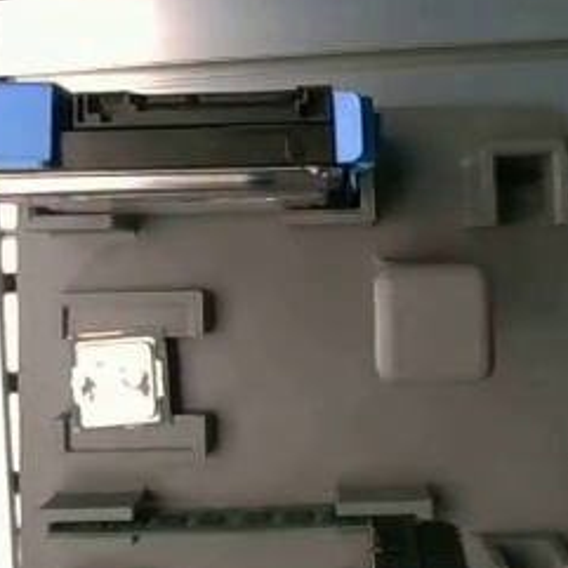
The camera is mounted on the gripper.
the small chip, width
Round it. Reply in plain English.
Approximately 3 cm.
which of the disk and the small chip does the camera see from farther away
Reply in plain English.
The small chip, I'd say.
How far are the grey holder tray at (298, 427) and the disk at (135, 137) from each other? Round it. Reply in plain English.
Approximately 18 cm.
